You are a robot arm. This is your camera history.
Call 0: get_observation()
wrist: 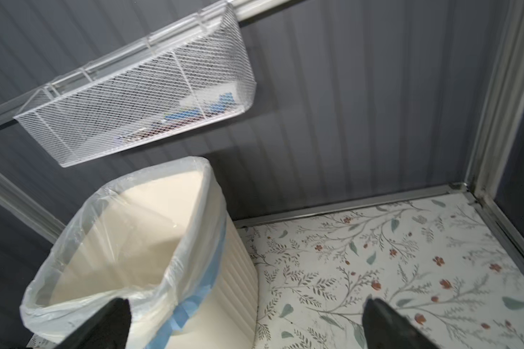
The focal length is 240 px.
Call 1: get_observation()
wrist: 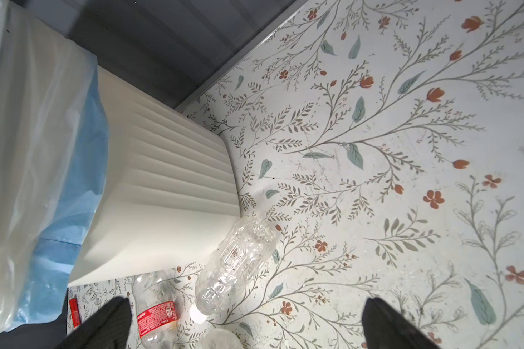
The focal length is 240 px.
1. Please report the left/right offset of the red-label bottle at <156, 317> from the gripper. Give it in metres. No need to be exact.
0.14 meters left
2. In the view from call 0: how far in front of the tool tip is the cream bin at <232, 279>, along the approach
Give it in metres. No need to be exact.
0.21 meters
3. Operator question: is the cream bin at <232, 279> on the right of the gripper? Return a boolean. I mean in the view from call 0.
false
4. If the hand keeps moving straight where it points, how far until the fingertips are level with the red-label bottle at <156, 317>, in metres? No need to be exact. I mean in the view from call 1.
0.19 meters
